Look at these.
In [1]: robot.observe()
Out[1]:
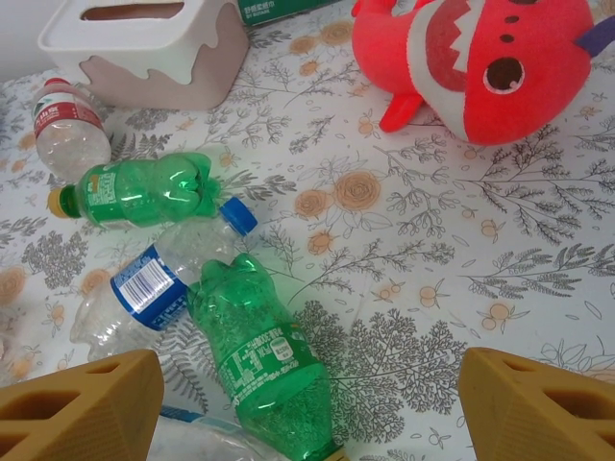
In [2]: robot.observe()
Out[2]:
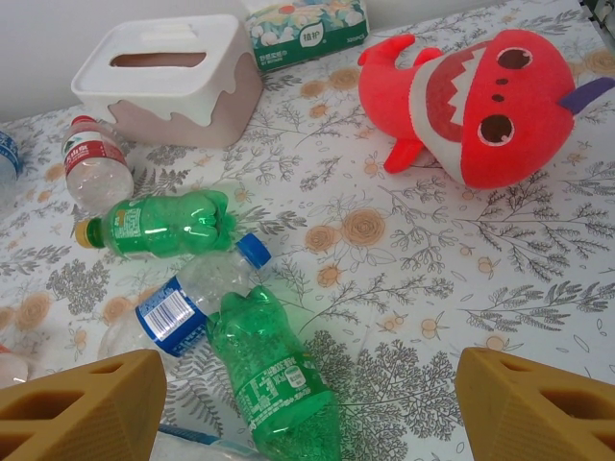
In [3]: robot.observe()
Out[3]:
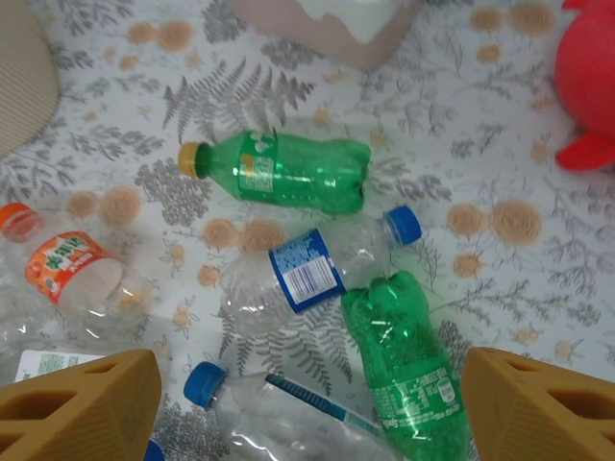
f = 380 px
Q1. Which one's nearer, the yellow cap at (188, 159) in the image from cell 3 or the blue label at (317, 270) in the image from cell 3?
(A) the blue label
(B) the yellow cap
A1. A

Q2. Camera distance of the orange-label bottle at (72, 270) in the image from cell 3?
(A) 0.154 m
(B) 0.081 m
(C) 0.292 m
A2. C

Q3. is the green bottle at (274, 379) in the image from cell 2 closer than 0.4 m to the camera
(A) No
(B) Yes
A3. B

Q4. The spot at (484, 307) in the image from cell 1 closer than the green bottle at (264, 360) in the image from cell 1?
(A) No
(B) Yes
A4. A

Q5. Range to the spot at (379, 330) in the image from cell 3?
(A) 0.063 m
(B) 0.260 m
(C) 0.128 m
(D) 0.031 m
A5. B

